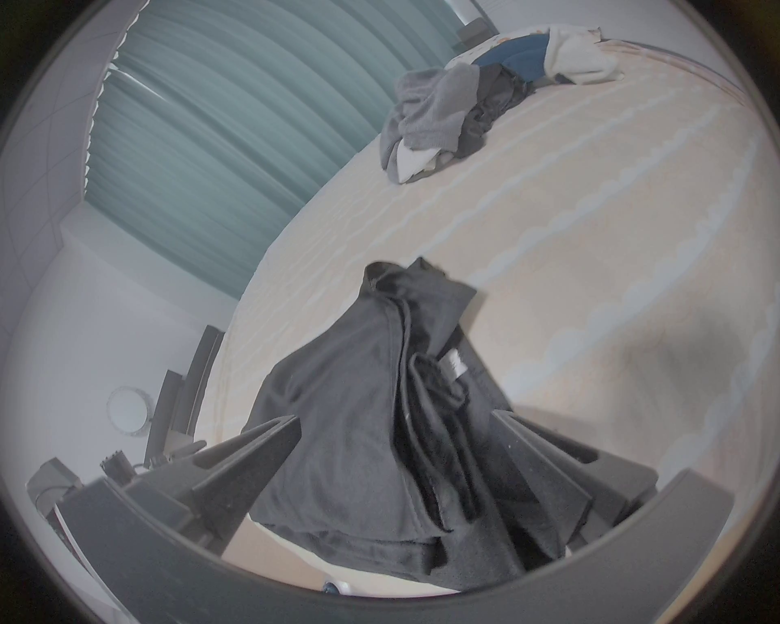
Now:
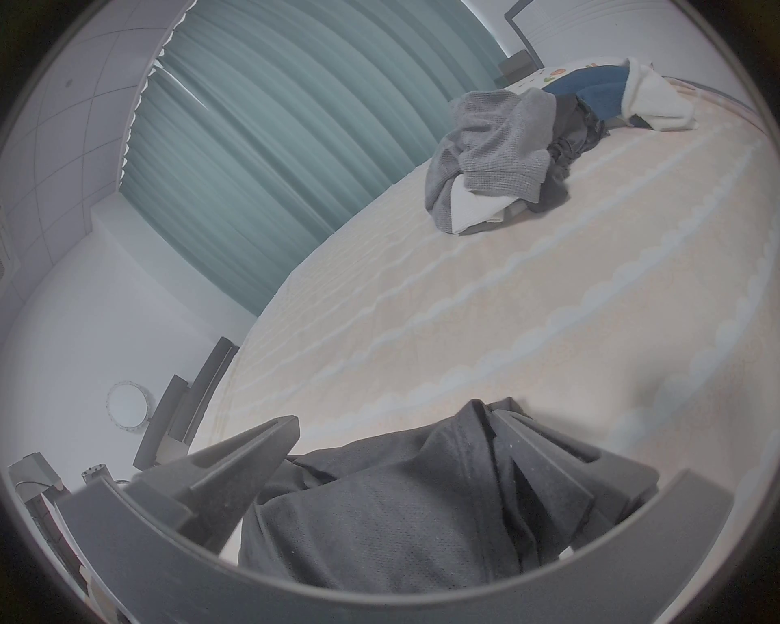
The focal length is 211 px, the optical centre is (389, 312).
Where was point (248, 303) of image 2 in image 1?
[228, 288]
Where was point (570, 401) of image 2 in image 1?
[463, 254]
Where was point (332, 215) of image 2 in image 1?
[303, 190]
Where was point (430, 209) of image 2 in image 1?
[385, 167]
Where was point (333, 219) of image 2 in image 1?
[304, 193]
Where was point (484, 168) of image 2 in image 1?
[414, 131]
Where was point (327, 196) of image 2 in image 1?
[296, 171]
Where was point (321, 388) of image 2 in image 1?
[309, 311]
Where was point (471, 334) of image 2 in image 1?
[407, 239]
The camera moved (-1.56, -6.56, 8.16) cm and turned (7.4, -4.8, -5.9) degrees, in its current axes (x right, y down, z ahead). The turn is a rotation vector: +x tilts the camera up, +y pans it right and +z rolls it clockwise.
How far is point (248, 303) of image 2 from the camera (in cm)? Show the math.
In image 1: (228, 288)
Lens distortion: too large to triangulate
Depth by eye ≈ 222.6 cm
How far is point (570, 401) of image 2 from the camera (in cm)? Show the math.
In image 1: (463, 254)
Lens distortion: too large to triangulate
Depth by eye ≈ 8.4 cm
